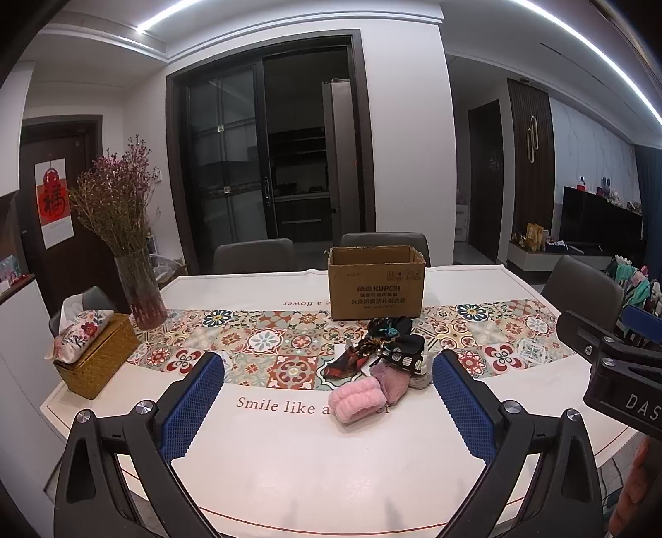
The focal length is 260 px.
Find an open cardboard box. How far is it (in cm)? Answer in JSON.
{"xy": [377, 281], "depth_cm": 59.1}
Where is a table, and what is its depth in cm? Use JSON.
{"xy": [289, 476], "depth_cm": 28.0}
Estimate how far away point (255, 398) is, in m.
0.424
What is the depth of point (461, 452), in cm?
28.0
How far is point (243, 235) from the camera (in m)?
1.930
